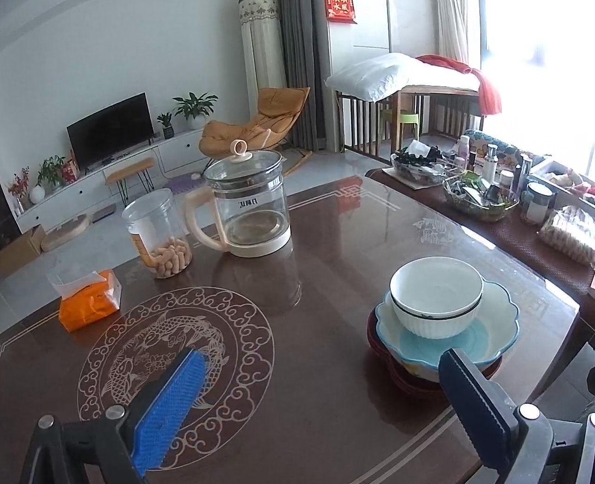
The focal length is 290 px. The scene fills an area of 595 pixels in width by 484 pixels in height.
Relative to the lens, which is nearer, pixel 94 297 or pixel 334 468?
pixel 334 468

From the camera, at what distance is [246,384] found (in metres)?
0.347

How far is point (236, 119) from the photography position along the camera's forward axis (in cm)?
282.6

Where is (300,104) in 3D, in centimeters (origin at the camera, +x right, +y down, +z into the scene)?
(1.1, -109.1, 209.8)

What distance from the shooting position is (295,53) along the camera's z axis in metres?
2.286

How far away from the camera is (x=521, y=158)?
735mm

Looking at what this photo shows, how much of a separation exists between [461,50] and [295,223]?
3065 millimetres

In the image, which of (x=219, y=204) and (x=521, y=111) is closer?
(x=219, y=204)

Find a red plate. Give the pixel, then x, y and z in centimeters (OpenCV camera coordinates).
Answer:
(393, 375), at (10.8, 15.0, 28.6)

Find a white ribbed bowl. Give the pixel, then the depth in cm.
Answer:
(435, 296), 31.1 cm

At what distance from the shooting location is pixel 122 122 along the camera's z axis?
2.272 m

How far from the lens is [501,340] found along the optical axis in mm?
254

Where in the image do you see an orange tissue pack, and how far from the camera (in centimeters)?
[88, 298], 45.8 centimeters

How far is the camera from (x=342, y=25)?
1986mm

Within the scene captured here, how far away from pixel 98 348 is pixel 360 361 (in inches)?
18.33

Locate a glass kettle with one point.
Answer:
(246, 209)

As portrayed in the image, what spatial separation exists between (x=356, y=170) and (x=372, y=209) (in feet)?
5.422

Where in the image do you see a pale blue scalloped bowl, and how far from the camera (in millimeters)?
(498, 321), 280 millimeters

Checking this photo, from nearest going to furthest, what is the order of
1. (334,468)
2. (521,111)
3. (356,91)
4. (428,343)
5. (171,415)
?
(171,415) → (334,468) → (428,343) → (356,91) → (521,111)

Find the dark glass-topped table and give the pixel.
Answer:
(316, 275)

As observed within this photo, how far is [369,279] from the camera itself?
19.22 inches

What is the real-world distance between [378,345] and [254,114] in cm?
278.8

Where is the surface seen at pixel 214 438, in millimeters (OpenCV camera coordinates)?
(-109, 237, 283)
